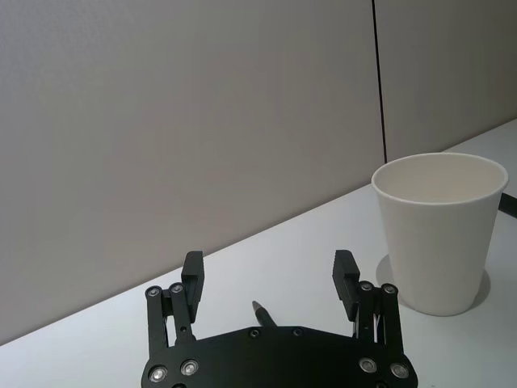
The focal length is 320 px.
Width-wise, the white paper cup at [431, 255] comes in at eight centimetres.
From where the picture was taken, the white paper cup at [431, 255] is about twenty-two centimetres away.
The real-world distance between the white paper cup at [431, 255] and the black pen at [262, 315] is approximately sixteen centimetres.
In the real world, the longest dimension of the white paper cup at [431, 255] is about thirteen centimetres.
